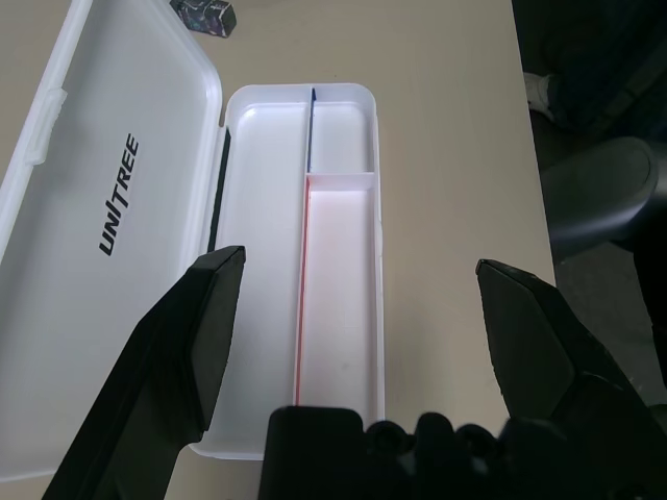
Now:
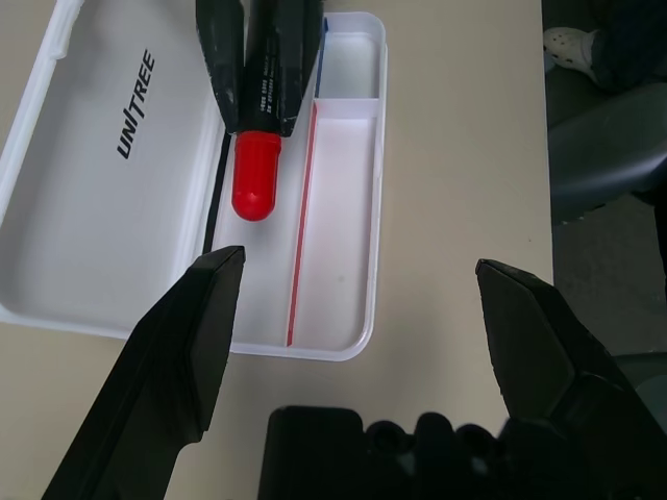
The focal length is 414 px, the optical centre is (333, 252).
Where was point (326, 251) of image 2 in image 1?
[328, 336]
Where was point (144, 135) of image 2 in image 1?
[128, 226]
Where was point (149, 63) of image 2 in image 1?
[133, 147]
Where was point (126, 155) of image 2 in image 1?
[109, 252]
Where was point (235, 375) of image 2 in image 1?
[234, 484]
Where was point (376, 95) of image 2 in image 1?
[370, 167]
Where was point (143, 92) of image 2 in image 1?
[126, 179]
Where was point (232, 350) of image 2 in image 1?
[231, 457]
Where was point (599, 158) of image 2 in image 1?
[579, 208]
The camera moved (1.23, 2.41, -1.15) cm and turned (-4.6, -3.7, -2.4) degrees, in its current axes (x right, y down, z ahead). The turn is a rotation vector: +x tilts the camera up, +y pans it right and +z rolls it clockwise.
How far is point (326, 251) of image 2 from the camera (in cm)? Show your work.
Same point in image 1: (328, 336)
Lens distortion: small
Without the rotation = (328, 336) rotated by (4.6, 3.7, 2.4) degrees = (352, 302)
Disparity in y = 302 - 251 = 51 px
Pixels from centre = 302 - 252 = 50 px
Depth = (focal length * move down - pixels from centre * move ahead) / disparity = (414 * 2.41 - 50 * (-1.15)) / 51 = (997.74 - (-57.5)) / 51 = 1055.24 / 51 = 20.7 cm
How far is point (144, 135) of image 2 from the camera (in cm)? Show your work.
Same point in image 1: (128, 226)
Lens distortion: small
Without the rotation = (128, 226) rotated by (4.6, 3.7, 2.4) degrees = (161, 186)
Disparity in y = 186 - 135 = 51 px
Pixels from centre = 186 - 252 = -66 px
Depth = (focal length * move down - pixels from centre * move ahead) / disparity = (414 * 2.41 - (-66) * (-1.15)) / 51 = (997.74 - 75.9) / 51 = 921.84 / 51 = 18.1 cm
